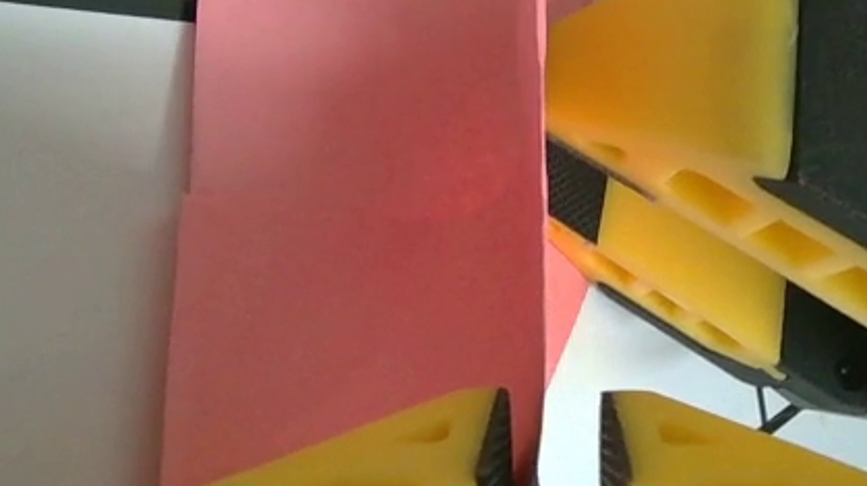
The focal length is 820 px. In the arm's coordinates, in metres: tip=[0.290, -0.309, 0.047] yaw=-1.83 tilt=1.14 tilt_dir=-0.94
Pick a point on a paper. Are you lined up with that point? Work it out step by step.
Paper: at (363, 278)
Where the gripper would land if it went straight down: (344, 421)
Gap right in the image ~ 0.001 m
Gap up in the image ~ 0.020 m
Image right, in the arm's axes = (cos(yaw), sin(yaw)) = (cos(-1.83), sin(-1.83)) = (-0.256, -0.967)
Image up, in the arm's axes = (-sin(yaw), cos(yaw)) = (0.967, -0.256)
Move = gap right * image right + gap up * image up = 0.001 * (-0.256, -0.967) + 0.020 * (0.967, -0.256) = (0.019, -0.006) m
Goal = tip + move = (0.290, -0.309) + (0.019, -0.006) = (0.309, -0.315) m
Distance to move = sqrt(0.019**2 + (-0.006)**2) = 0.01992 m
Lined up (within 0.02 m)? 0.01992 < 0.02, so yes
